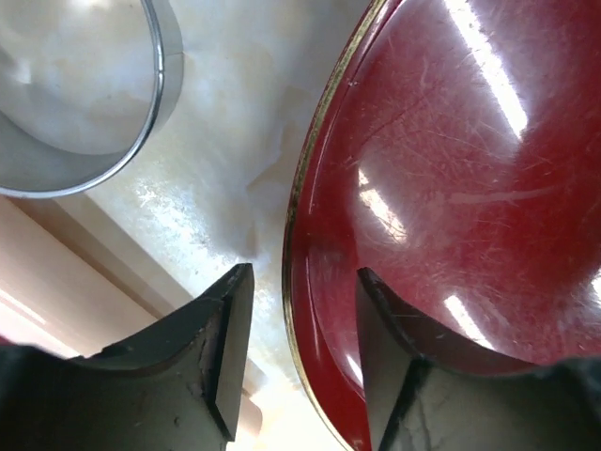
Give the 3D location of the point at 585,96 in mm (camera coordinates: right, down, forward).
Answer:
(96, -44, 135)

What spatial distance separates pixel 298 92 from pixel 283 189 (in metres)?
0.03

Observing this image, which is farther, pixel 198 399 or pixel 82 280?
pixel 82 280

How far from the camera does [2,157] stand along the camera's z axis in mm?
124

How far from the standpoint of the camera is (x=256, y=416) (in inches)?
6.88

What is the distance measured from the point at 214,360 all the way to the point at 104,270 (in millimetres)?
89

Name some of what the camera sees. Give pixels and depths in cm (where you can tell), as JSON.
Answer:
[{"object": "metal ring cutter", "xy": [55, 103]}, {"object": "round red plate", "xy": [506, 188], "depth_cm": 14.8}]

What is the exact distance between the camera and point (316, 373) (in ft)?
0.54

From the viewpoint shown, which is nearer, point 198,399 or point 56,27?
point 198,399

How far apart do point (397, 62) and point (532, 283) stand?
0.11 metres

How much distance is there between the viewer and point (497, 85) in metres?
0.13

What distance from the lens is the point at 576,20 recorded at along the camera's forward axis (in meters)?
0.12

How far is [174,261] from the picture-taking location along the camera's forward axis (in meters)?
0.16

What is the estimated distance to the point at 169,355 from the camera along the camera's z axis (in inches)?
2.76

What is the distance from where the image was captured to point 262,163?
14.3cm

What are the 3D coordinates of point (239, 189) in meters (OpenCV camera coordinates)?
(-0.022, -0.013, 0.146)

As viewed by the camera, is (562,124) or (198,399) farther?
(562,124)

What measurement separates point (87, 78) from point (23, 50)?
0.02m
